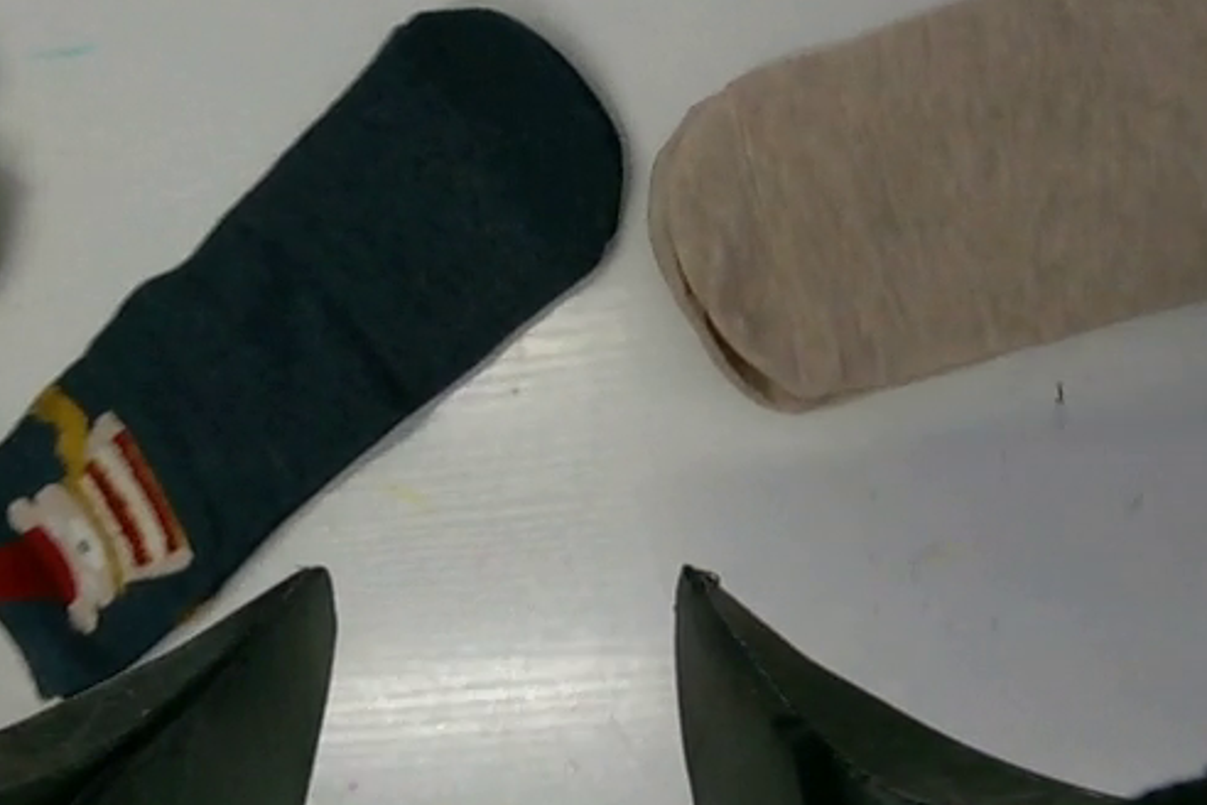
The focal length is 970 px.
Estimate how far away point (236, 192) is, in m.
0.280
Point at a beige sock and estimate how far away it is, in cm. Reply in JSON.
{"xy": [1051, 158], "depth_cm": 21.2}
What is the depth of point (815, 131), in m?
0.223
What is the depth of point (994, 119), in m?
0.214
